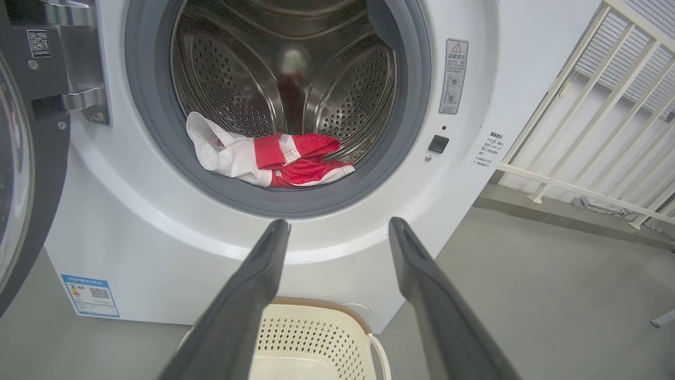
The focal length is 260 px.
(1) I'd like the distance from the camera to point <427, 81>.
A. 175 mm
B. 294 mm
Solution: B
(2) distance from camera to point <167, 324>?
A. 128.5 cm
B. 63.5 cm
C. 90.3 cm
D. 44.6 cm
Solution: D
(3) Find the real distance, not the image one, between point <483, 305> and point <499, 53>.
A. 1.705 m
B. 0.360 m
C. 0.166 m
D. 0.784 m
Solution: D
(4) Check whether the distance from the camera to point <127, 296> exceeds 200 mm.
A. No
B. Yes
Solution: B
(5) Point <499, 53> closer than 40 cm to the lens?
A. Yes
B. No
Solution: A
